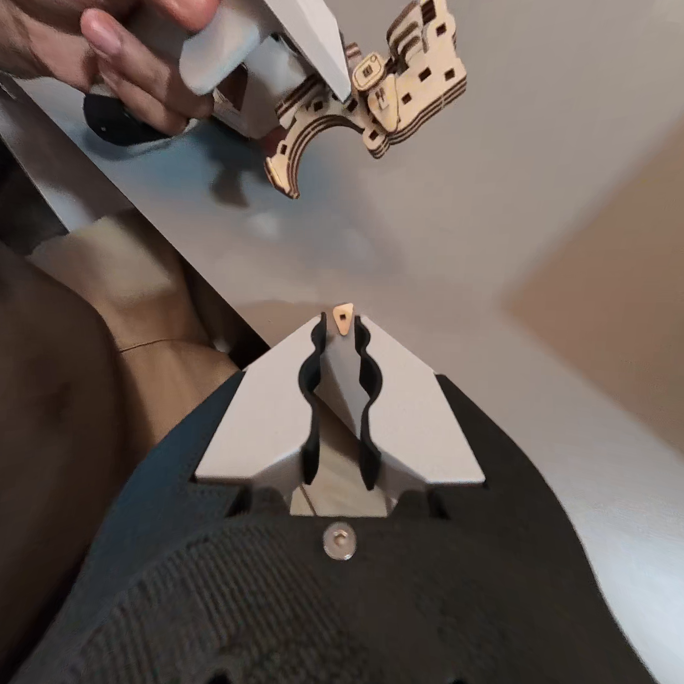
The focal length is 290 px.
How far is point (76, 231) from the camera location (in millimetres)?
296

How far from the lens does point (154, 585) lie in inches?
1.75

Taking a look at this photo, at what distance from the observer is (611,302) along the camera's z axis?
157mm

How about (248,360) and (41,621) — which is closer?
(41,621)

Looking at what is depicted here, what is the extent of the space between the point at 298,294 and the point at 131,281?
0.191 metres

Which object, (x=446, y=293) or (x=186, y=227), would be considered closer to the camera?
(x=446, y=293)

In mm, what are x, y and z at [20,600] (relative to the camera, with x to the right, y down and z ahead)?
(-149, 120, 133)

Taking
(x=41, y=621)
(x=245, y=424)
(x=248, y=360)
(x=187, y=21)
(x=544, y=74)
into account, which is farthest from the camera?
(x=248, y=360)

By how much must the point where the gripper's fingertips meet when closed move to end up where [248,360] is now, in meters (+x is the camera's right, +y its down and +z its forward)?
(-0.098, 0.034, 0.149)

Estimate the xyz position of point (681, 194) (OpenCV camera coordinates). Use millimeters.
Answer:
(202, -88, 171)

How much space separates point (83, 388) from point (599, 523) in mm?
298

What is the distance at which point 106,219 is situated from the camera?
0.994 feet

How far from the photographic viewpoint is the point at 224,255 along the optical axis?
17.9 cm

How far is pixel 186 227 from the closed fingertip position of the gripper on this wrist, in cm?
12.2

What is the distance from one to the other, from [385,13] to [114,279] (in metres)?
0.315

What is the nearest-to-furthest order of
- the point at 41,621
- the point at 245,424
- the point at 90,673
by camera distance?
the point at 90,673
the point at 245,424
the point at 41,621

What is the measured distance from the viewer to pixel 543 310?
15.9cm

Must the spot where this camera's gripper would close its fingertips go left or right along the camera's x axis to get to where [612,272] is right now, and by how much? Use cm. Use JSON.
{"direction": "right", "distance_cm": 15.2}

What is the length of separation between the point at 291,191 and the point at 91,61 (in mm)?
136

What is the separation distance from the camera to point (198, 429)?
2.93 inches

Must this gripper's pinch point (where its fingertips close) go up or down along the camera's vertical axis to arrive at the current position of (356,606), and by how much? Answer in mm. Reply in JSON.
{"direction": "down", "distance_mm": 54}

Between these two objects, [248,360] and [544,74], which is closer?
[544,74]

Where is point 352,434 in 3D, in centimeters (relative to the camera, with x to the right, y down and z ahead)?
(0.6, 5.2, 16.3)

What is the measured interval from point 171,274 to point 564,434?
0.321 m

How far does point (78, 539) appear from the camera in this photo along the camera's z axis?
0.153m

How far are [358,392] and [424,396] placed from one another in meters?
0.071

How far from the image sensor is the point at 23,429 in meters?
0.153
